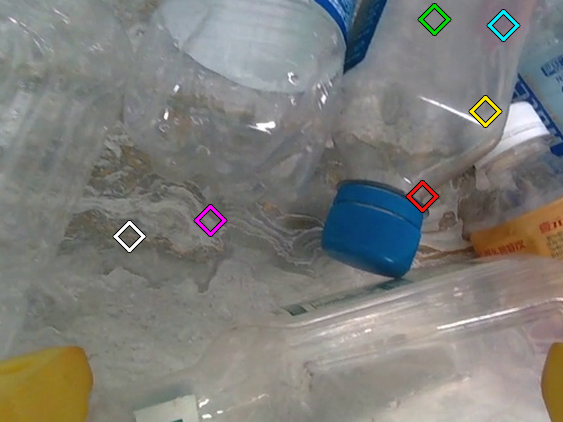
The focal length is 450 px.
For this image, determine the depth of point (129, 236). about 15.2 cm
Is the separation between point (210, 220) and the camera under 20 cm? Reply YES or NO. YES
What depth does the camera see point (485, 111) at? about 14.0 cm
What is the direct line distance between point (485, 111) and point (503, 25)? about 3.1 cm
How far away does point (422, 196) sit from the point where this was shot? about 14.2 cm
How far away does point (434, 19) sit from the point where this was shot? about 13.7 cm
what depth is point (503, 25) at about 14.4 cm
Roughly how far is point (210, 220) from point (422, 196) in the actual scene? about 7.2 cm
